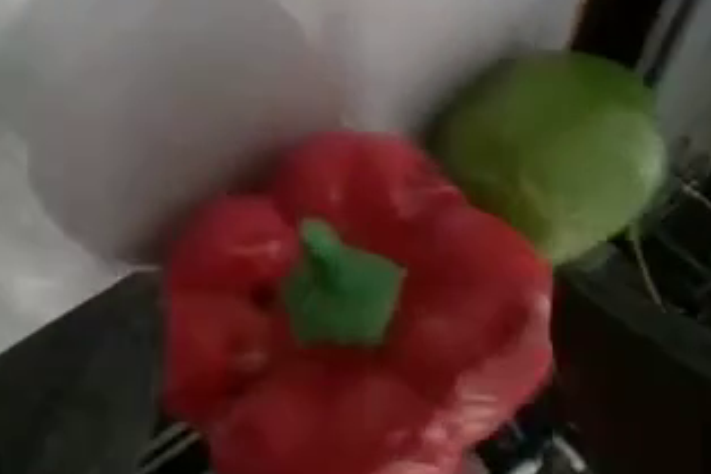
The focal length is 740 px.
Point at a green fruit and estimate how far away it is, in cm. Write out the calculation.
Location: (551, 148)
Edge pixels: (492, 65), (629, 226)
Apparent span = √((629 - 492)² + (226 - 65)²) = 211 px
Physical span ≈ 4.7 cm
Depth = focal length · physical span / apparent span = 740 · 4.7 / 211 = 16.5 cm
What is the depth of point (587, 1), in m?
0.186
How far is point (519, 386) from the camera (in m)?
0.125
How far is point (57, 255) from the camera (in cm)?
13.7
